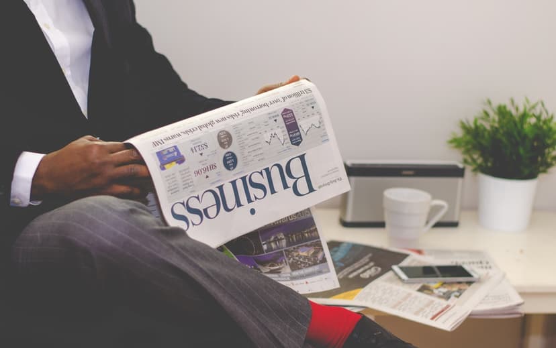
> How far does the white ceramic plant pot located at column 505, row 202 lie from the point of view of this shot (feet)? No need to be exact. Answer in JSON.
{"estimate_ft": 6}
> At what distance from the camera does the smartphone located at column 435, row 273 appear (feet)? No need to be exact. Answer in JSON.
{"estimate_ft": 5}
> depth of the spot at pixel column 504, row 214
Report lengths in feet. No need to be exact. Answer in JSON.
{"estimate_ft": 6}
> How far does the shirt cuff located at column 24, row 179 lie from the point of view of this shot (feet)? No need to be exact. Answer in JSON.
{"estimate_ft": 4}
